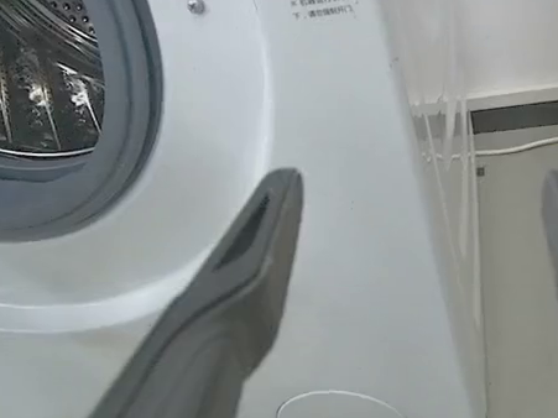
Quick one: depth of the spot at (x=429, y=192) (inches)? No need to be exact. 14 inches
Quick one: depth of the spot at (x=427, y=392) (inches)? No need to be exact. 19 inches
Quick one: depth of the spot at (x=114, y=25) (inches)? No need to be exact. 13 inches
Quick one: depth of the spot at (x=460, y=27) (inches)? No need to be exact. 32 inches
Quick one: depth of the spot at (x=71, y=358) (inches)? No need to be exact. 21 inches
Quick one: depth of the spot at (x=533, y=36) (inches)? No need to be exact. 31 inches
